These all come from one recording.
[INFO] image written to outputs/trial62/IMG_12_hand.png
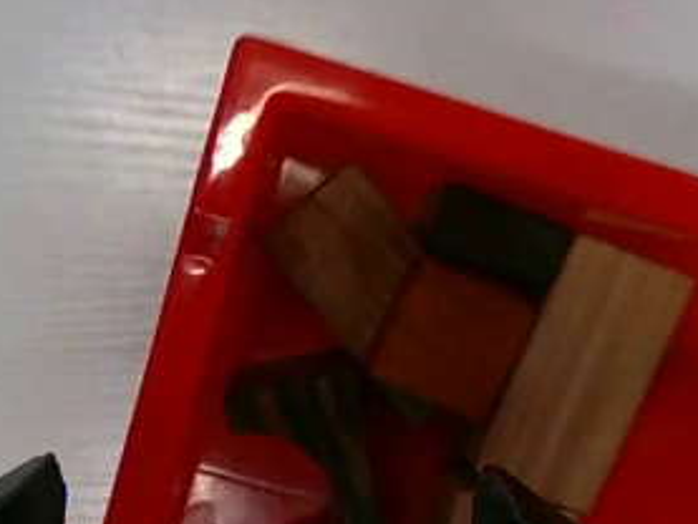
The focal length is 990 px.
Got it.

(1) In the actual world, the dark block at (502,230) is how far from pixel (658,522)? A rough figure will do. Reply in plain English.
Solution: distance from the dark block at (502,230) to pixel (658,522) is roughly 0.07 m
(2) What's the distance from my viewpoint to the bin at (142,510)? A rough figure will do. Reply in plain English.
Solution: Along the camera's viewing axis, the bin at (142,510) is 0.18 m out.
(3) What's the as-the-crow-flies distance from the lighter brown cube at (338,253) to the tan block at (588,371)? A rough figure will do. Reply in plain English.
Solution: The lighter brown cube at (338,253) and the tan block at (588,371) sit about 0.06 m from each other.
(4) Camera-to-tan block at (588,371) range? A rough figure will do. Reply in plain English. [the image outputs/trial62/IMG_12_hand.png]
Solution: The tan block at (588,371) has a depth from the camera of 0.22 m.
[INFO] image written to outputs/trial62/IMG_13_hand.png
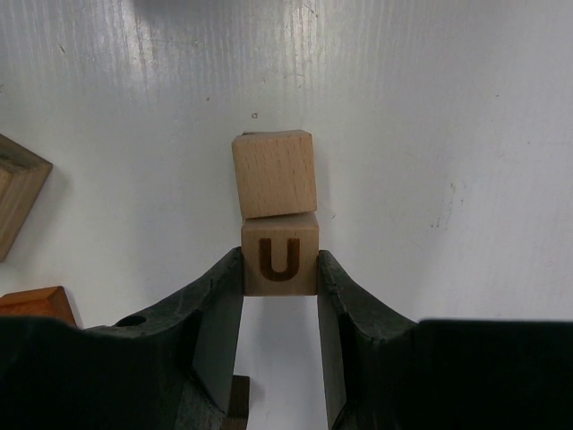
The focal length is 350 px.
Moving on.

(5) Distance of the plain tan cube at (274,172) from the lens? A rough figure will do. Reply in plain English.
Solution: The camera's distance to the plain tan cube at (274,172) comes out to 0.13 m.
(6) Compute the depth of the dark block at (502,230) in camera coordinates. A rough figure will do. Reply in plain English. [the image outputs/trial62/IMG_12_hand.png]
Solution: Measured from the camera, the dark block at (502,230) is 0.22 m away.
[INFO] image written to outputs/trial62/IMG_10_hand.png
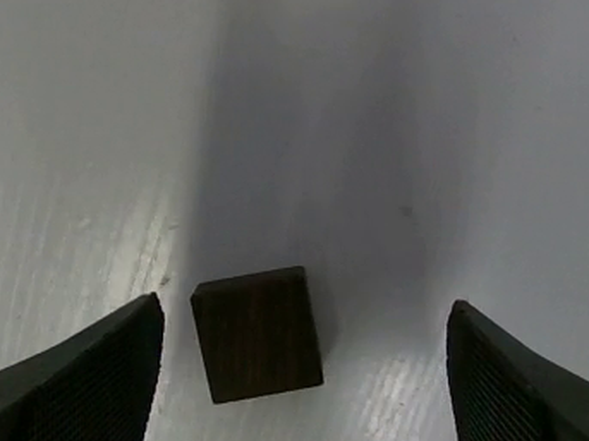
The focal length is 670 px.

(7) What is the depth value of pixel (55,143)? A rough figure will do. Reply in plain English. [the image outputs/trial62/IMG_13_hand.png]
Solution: The distance between the lens and pixel (55,143) is 0.16 m.
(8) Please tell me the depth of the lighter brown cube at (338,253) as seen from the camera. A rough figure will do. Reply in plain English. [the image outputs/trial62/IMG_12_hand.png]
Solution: The range from the camera to the lighter brown cube at (338,253) is 0.23 m.
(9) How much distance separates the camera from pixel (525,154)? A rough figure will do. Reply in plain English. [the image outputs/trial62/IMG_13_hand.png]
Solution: The picture puts pixel (525,154) at a depth of 0.19 m.
